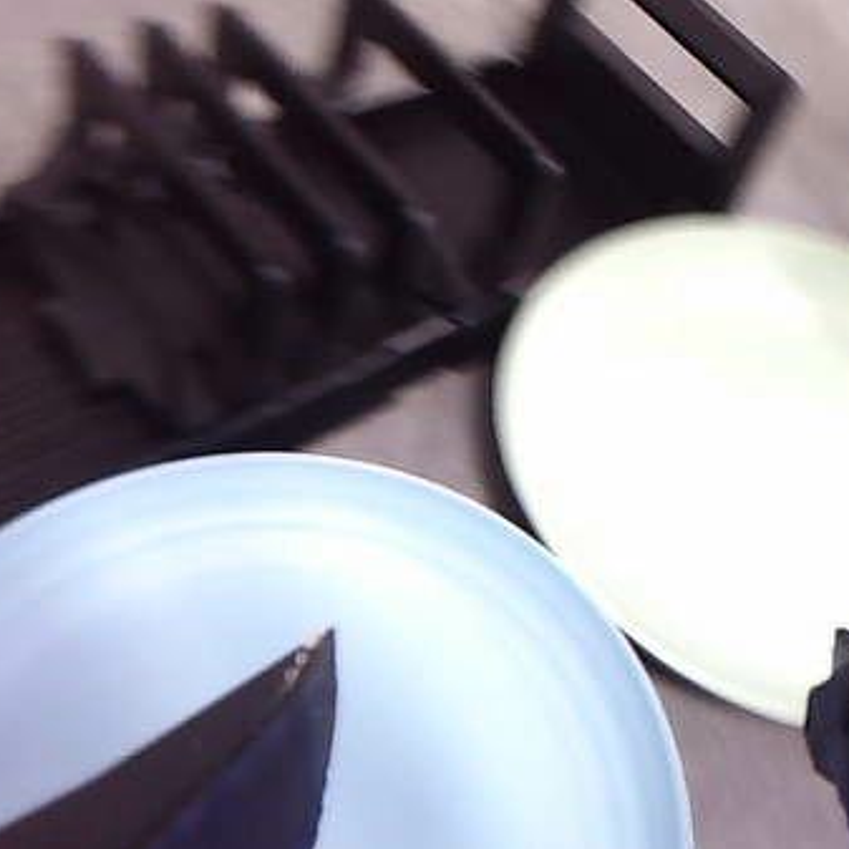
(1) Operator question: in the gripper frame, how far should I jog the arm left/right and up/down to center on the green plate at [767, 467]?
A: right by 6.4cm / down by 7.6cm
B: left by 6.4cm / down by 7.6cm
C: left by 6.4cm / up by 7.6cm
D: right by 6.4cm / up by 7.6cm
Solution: A: right by 6.4cm / down by 7.6cm
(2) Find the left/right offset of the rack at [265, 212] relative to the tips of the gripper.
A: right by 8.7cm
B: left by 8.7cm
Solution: B: left by 8.7cm
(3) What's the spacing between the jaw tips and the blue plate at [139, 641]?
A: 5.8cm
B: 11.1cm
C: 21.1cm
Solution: C: 21.1cm
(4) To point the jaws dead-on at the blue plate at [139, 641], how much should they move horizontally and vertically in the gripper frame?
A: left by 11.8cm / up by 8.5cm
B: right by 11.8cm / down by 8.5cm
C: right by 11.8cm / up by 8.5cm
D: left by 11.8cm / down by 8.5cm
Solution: D: left by 11.8cm / down by 8.5cm
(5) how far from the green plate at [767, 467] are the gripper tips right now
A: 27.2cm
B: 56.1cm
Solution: A: 27.2cm
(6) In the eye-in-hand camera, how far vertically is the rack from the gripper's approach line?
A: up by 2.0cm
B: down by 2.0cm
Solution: A: up by 2.0cm
